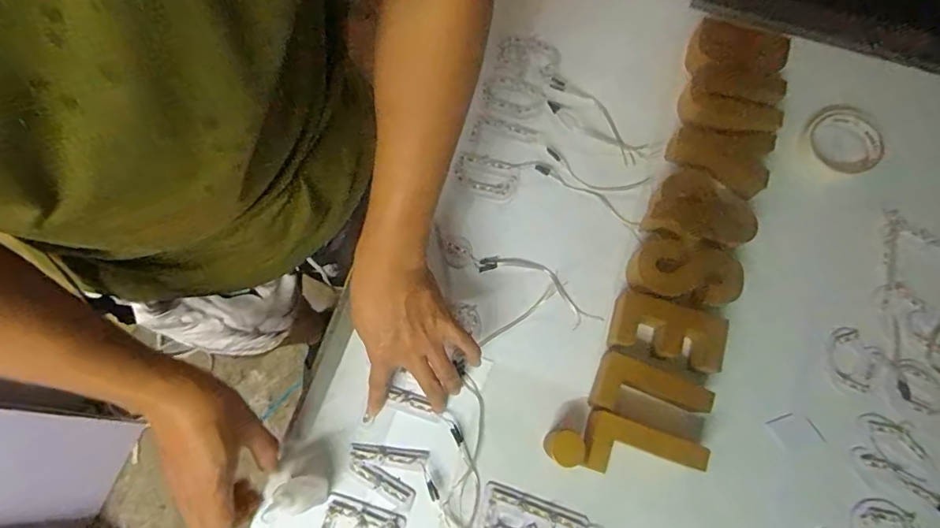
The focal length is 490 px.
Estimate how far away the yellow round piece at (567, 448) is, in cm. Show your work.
Opposite edges: (543, 448), (585, 448)
Real size ≈ 4.3 cm
Size in pixels = 585 - 543 = 42 px
Distance = focal length · real size / size in pixels = 490 · 4.3 / 42 = 50.2 cm
